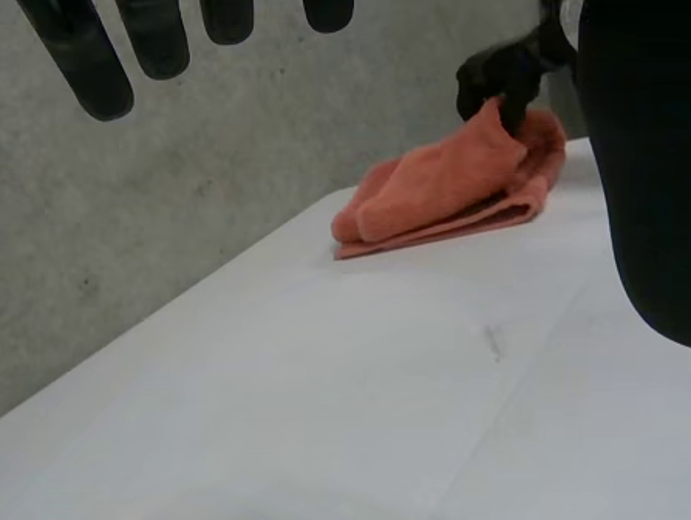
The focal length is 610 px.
The surface at <617, 341>: how much farther than the surface at <592, 427>?
I'd say 5.4 cm.
Depth reading at the surface at <292, 84>?
It's roughly 96.7 cm from the lens.
Please tell me the depth of the surface at <311, 288> as seen from the camera.
Roughly 61.6 cm.
what is distance of the surface at <407, 362> to the camera
Depth: 41.2 cm.
depth from camera for the surface at <546, 143>
63.4 cm, roughly.
I'd like the distance from the camera to the surface at <229, 75>.
It's 88.1 cm away.
dist the surface at <292, 84> to the surface at <407, 362>?
About 66.9 cm, straight-line.
How far is the surface at <617, 341> away from the surface at <592, 427>?
Looks like 7.3 cm.
